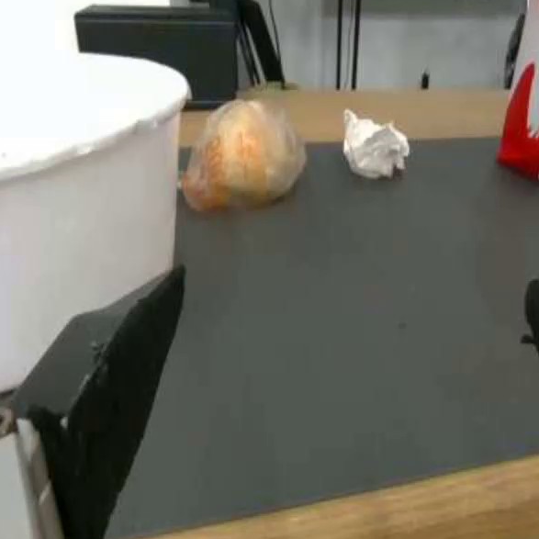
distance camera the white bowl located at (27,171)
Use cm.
Approximately 17.3 cm
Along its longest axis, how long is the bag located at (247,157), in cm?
Approximately 10.0 cm
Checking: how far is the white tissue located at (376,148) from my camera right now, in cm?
Approximately 41.5 cm
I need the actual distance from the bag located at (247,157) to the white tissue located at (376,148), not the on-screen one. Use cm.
Approximately 12.2 cm
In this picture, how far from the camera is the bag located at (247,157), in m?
Approximately 0.372 m
